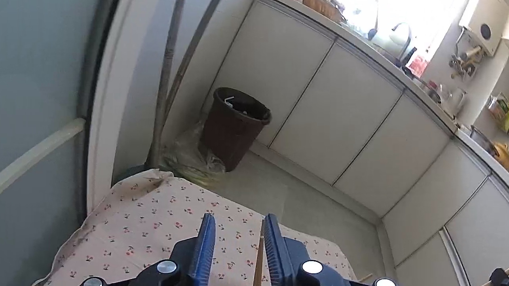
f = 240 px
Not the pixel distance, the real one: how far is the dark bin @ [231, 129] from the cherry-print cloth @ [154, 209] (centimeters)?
54.4cm.
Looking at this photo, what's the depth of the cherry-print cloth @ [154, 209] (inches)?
17.6in.
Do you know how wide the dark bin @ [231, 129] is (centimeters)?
21.1cm.
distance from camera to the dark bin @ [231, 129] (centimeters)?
92.9cm.
